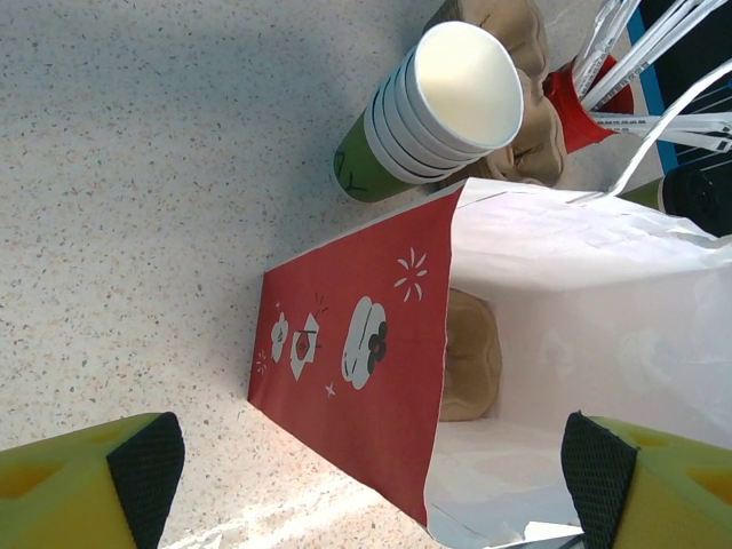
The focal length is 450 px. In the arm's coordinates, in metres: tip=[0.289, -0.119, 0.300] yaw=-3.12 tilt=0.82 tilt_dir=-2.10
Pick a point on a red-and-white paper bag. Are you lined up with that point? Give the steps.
Red-and-white paper bag: at (355, 376)
Where the gripper would land if lowered straight down: (193, 383)
Error right in the picture ≈ 0.041 m
Error up in the picture ≈ 0.010 m
Picture right, in the arm's axes = (cos(yaw), sin(yaw)) = (cos(-3.12), sin(-3.12)) = (-1.000, -0.022)
Picture up, in the arm's axes = (-sin(yaw), cos(yaw)) = (0.022, -1.000)
Move = error right * picture right + error up * picture up = 0.041 * (-1.000, -0.022) + 0.010 * (0.022, -1.000) = (-0.041, -0.011) m
Goal = tip + move = (0.289, -0.119) + (-0.041, -0.011) = (0.248, -0.130) m
Length of the move = sqrt((-0.041)^2 + (-0.011)^2) = 0.042 m
Lined up (within 0.02 m)? 0.042 >= 0.02, so no
